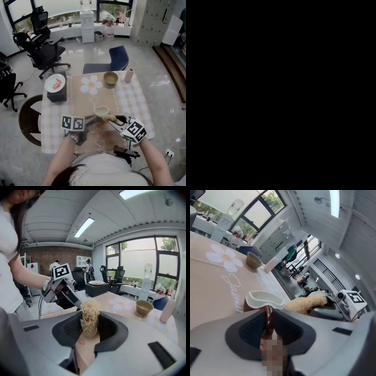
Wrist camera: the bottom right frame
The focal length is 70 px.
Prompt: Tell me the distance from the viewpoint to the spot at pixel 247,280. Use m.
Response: 0.257 m.

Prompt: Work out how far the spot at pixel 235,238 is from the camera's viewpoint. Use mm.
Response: 1469 mm.

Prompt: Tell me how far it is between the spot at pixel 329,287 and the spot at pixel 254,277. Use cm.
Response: 528.0 cm.

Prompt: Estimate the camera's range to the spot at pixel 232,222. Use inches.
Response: 39.0 in.

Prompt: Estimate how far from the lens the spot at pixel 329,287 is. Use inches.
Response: 174.3 in.

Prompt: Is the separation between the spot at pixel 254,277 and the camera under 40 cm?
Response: Yes.

